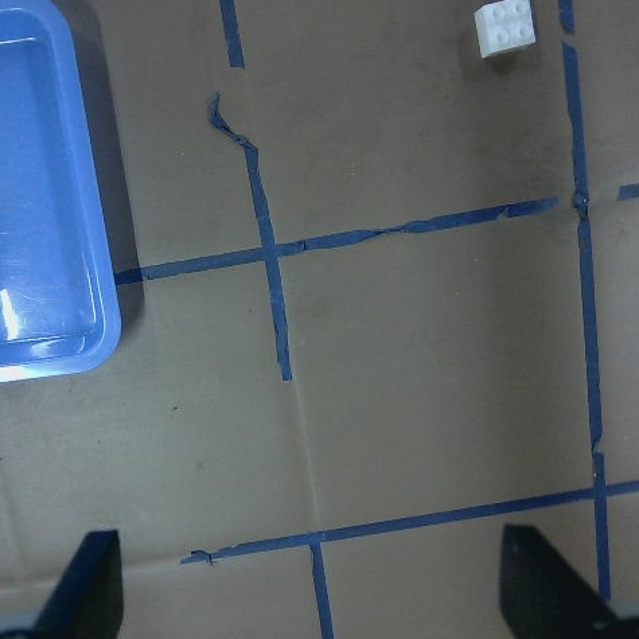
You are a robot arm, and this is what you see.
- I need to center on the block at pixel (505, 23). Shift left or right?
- Going by the photo, right.
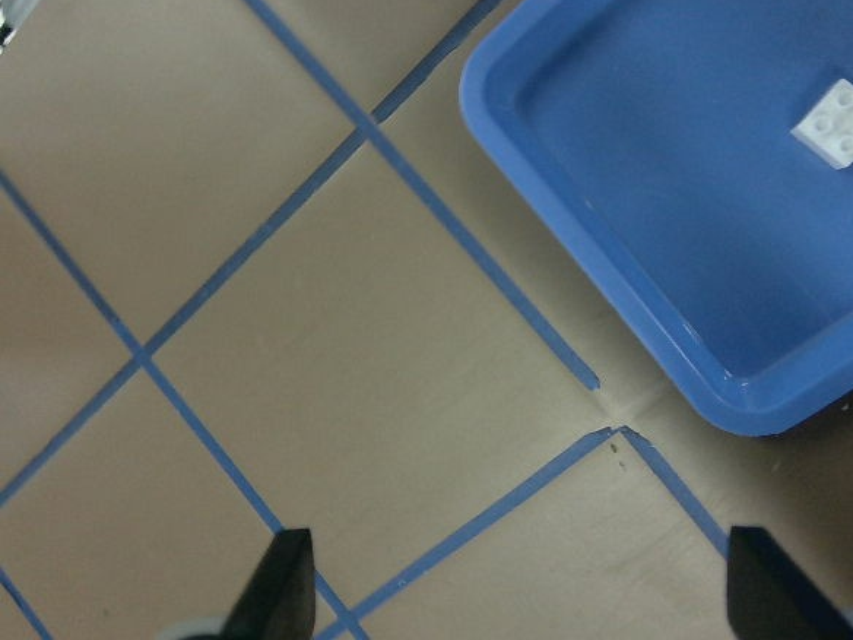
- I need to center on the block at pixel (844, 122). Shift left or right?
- Going by the photo, right.
